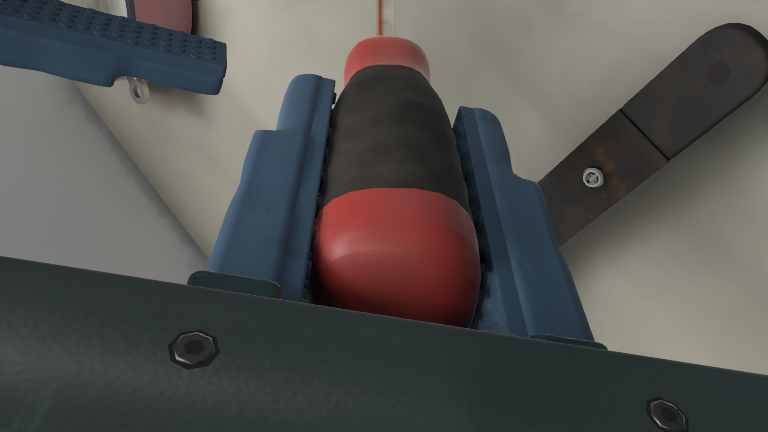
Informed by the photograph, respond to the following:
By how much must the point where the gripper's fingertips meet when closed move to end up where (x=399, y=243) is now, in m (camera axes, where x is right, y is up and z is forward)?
(0.001, -0.026, -0.058)

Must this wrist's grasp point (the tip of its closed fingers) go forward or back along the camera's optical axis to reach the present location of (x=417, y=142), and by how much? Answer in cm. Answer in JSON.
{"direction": "back", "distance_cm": 3.6}

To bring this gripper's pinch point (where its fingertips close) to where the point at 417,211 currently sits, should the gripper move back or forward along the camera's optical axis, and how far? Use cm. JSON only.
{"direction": "back", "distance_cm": 5.4}

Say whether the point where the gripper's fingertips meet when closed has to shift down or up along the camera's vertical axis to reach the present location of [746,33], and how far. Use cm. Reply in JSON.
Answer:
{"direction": "up", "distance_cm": 4.0}

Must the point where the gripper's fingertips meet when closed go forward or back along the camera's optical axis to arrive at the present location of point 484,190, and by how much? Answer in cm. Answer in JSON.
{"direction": "back", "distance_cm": 3.3}

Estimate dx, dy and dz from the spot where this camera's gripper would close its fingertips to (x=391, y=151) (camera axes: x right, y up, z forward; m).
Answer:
(0.000, -0.010, -0.040)

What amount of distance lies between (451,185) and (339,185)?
20 millimetres

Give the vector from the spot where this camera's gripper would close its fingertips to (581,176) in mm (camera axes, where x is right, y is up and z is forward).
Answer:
(83, -5, 106)

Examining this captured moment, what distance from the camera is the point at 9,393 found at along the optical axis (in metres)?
0.052

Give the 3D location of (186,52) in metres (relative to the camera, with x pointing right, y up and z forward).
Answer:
(-0.057, 0.047, 0.174)

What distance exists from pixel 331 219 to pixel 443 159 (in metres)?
0.027

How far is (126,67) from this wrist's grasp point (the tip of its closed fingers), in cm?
7.8

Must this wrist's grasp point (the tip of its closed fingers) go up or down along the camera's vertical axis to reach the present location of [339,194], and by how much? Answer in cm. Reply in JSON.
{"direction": "down", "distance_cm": 1.9}

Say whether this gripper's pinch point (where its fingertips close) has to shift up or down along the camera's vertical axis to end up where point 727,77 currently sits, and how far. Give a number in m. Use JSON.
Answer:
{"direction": "up", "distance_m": 0.027}

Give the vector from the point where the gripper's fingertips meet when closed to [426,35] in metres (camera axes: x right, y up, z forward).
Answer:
(0.022, 0.077, 0.180)

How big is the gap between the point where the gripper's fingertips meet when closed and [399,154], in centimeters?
4.2

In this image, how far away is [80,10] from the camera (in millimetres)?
173

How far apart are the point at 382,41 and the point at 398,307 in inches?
3.64

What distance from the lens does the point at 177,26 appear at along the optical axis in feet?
1.399

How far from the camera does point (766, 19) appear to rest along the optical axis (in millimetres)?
239
